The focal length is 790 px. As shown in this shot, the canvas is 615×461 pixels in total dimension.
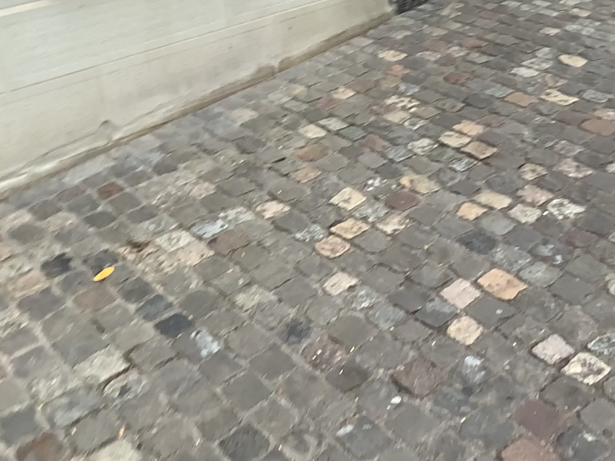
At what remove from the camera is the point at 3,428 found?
5.73 feet

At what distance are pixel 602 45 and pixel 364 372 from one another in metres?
2.17

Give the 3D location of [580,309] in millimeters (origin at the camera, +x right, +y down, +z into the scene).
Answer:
(683, 197, 1966)

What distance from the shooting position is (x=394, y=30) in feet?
11.7

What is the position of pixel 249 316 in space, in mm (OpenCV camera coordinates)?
(-148, 221, 2013)

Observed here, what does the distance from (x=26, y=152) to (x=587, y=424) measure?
190 cm

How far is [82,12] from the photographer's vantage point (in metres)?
2.55

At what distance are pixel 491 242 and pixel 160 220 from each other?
99 cm

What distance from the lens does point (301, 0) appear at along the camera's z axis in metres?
3.20

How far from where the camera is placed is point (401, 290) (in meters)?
2.07

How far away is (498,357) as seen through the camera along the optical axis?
185 centimetres

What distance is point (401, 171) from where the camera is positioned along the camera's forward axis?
100 inches

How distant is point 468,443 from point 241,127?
1.60 metres

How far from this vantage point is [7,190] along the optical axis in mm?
2576

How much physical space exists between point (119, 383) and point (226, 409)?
28cm

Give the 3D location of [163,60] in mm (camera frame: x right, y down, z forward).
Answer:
(-516, -612, 2834)

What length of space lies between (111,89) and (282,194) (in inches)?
29.2

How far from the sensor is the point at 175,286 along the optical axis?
2.13 metres
